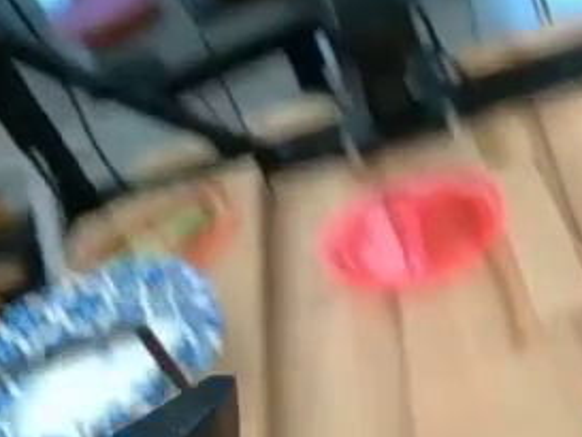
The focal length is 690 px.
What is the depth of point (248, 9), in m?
1.05
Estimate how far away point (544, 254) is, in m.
0.52
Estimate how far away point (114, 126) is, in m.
0.75
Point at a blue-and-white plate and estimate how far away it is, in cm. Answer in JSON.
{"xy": [50, 397], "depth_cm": 44.7}
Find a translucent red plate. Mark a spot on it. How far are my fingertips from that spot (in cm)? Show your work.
Where the fingertips would meet: at (430, 399), depth ~ 10.9 cm
Translucent red plate: at (418, 231), depth ~ 58.9 cm
Ahead = object depth - fingertip depth = 58.9 - 10.9 = 48.0 cm
Right of the fingertips ~ 3.7 cm
Down from the fingertips ~ -6.2 cm
Total distance = sqrt(ahead**2 + right**2 + down**2) = sqrt(48.0**2 + 3.7**2 + (-6.2)**2) = 48.5 cm
